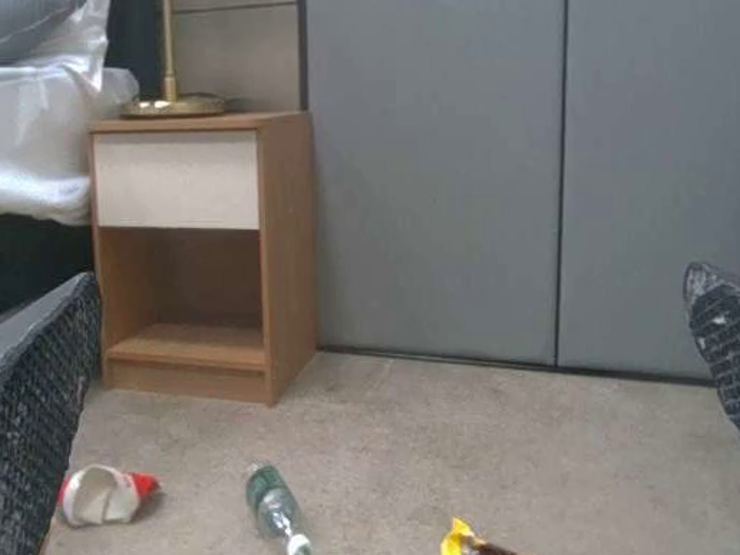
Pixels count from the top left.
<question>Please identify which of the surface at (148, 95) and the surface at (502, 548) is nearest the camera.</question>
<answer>the surface at (502, 548)</answer>
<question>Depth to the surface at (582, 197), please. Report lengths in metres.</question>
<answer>1.39 m</answer>
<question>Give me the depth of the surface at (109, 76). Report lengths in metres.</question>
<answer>1.36 m</answer>
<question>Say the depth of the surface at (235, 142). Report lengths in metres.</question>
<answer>1.26 m</answer>
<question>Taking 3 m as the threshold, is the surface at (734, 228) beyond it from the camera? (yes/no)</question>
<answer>no</answer>
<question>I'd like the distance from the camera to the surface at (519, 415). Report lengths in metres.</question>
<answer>1.33 m</answer>
